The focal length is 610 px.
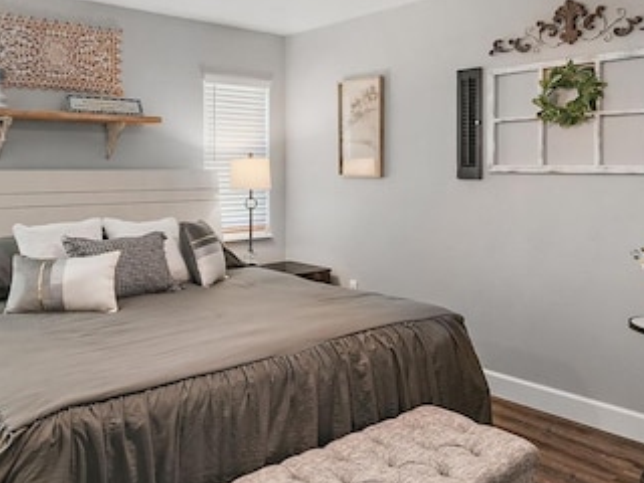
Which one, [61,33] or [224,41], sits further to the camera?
[224,41]

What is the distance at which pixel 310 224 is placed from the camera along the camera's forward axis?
5.10m

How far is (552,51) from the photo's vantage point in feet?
11.8

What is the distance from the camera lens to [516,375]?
3.99m

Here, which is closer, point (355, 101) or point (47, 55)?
point (47, 55)

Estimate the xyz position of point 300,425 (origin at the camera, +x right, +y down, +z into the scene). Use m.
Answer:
(-0.08, 0.61, 2.14)

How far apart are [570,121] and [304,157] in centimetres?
218

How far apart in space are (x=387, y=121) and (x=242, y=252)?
5.07 feet

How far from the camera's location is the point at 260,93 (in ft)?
16.5

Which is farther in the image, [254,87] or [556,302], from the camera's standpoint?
[254,87]

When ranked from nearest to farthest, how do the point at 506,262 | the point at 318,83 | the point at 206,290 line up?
the point at 206,290 < the point at 506,262 < the point at 318,83

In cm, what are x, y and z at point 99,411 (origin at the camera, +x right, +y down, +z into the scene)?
(-61, 46, 168)

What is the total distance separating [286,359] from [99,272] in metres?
1.10

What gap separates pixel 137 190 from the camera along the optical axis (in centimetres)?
400

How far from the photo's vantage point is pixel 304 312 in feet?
8.73

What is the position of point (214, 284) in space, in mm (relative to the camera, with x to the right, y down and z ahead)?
(-597, 228, 3335)

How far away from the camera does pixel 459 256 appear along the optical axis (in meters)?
4.15

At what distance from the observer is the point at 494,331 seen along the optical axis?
405 cm

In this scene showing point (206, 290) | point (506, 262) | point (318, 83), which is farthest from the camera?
point (318, 83)

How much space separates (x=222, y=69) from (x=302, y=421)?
3224mm

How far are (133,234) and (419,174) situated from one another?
2.02 metres

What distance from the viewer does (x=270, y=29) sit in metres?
4.81

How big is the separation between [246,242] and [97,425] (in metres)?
3.43
